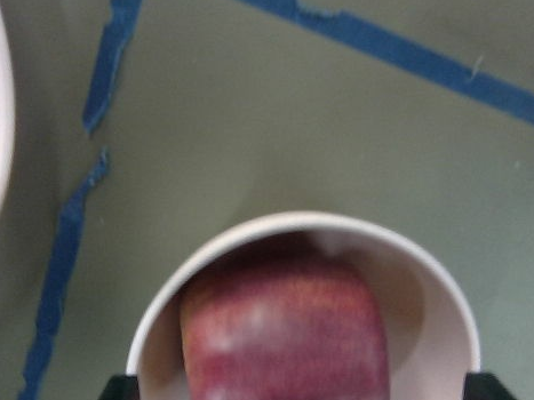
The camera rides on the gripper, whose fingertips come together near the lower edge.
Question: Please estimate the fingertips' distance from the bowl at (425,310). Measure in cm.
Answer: 6.2cm

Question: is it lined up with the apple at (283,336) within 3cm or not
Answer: yes

